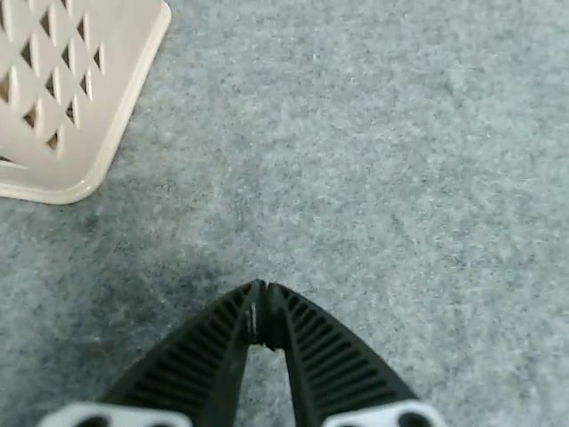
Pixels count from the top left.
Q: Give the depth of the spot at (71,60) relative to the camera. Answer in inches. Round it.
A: 6 in
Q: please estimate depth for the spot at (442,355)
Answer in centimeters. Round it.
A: 15 cm
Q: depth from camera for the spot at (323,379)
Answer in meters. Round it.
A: 0.09 m
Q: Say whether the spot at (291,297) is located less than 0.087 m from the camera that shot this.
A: No
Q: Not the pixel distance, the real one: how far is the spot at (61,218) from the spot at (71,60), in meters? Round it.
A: 0.07 m
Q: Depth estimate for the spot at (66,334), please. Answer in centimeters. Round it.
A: 16 cm
